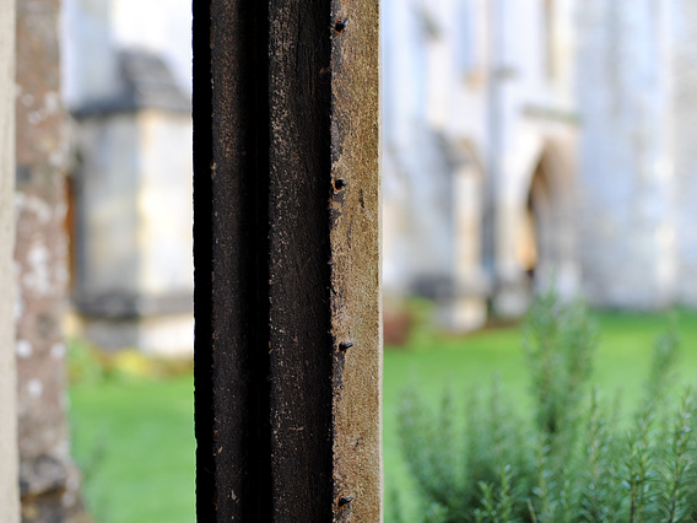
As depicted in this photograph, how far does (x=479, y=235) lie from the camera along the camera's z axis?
47.3 feet

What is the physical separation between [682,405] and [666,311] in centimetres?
1648

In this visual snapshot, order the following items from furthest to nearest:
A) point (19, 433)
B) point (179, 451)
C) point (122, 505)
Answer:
point (179, 451)
point (122, 505)
point (19, 433)

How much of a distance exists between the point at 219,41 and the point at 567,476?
89 cm

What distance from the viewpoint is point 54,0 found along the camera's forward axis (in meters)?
2.61

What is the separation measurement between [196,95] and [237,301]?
28 cm

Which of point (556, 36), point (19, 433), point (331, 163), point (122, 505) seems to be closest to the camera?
point (331, 163)

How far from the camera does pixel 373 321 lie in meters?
1.08

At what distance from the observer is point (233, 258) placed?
1066mm

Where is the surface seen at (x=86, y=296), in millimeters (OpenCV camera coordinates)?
(-2979, 398, 9011)

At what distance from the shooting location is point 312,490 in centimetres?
105

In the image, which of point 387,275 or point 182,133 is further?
point 387,275

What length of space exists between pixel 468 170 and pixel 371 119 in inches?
478

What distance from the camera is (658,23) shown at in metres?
17.1

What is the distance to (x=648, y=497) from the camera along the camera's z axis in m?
1.32

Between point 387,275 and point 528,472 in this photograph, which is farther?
point 387,275

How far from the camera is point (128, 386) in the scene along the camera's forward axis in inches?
313

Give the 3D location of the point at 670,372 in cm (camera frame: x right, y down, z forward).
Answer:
(92, 32, 229)

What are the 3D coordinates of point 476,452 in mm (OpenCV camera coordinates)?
(309, 460, 1922)

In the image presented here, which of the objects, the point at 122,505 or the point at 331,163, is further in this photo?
the point at 122,505

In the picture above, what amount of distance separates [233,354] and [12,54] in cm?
70

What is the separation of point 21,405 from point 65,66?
23.1ft

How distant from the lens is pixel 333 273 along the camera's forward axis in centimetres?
104
